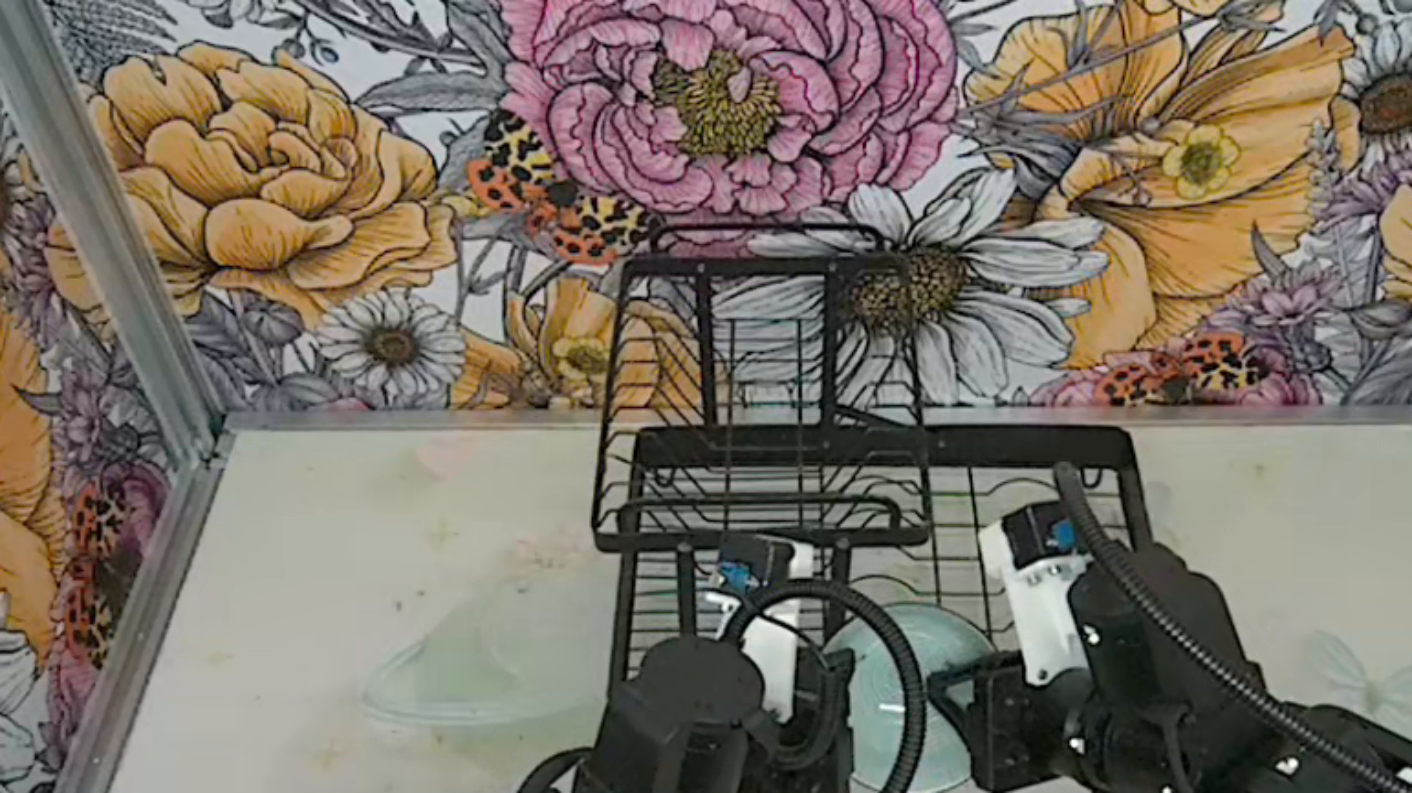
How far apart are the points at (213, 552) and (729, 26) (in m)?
0.596
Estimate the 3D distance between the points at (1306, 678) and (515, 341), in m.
0.716
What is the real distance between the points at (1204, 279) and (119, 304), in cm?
89.8
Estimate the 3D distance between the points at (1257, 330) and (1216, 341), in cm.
3.6
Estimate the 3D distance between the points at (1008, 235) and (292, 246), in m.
0.586
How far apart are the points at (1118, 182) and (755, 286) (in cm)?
30.7
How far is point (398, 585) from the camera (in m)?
1.119
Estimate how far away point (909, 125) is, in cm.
105.7
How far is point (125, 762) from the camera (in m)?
1.016
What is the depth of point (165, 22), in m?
0.991
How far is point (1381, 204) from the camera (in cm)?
111.7
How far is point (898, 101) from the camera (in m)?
1.042
